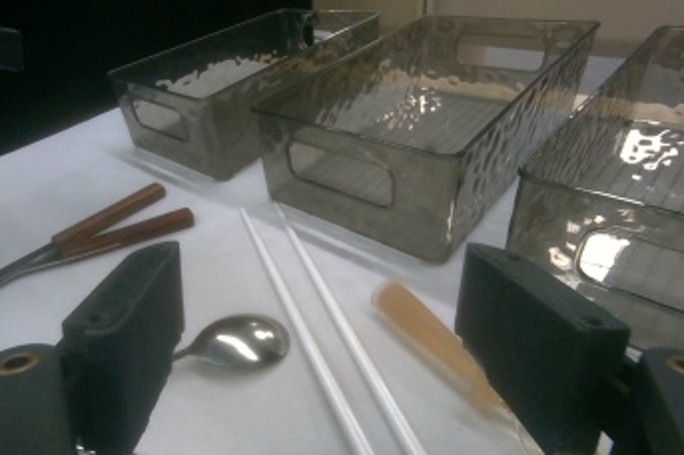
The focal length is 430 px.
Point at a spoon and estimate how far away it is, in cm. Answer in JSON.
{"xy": [244, 342], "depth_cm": 23.2}
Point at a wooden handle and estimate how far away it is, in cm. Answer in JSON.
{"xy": [142, 198], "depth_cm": 36.1}
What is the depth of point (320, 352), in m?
0.23
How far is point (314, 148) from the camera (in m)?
0.28
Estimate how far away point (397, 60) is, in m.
0.42
